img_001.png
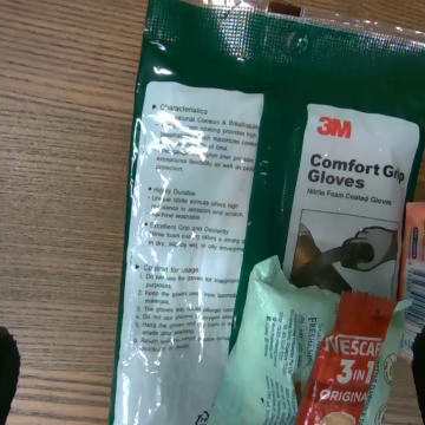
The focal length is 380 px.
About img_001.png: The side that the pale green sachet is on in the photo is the right.
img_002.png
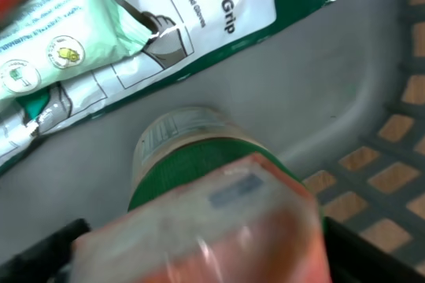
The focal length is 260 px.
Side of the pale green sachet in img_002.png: left.
